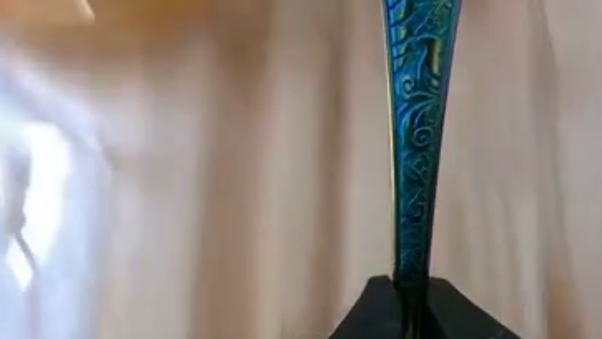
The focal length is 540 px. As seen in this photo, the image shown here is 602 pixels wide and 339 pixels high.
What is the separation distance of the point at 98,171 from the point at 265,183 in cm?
11.7

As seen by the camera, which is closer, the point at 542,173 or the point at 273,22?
the point at 542,173

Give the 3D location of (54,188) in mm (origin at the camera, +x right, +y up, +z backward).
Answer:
(-152, -13, -354)

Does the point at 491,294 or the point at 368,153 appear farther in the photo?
the point at 368,153

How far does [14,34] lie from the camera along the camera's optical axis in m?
0.376

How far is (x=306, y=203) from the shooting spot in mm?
270

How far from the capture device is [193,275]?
288 millimetres

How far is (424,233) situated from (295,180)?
0.605ft

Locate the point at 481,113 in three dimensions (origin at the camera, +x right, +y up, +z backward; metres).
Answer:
(0.083, 0.026, -0.242)

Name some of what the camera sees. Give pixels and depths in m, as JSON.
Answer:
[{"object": "sharp blue handle", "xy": [414, 58], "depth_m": 0.089}]

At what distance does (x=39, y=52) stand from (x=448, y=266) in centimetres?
32.5

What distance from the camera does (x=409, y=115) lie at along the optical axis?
3.58 inches

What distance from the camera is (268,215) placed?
278mm

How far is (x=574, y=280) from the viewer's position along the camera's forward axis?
0.202 meters

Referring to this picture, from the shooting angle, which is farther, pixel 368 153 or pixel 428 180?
pixel 368 153

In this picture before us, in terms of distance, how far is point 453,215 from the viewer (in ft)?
0.767

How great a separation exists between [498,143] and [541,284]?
65 mm

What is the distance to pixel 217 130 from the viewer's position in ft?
1.018
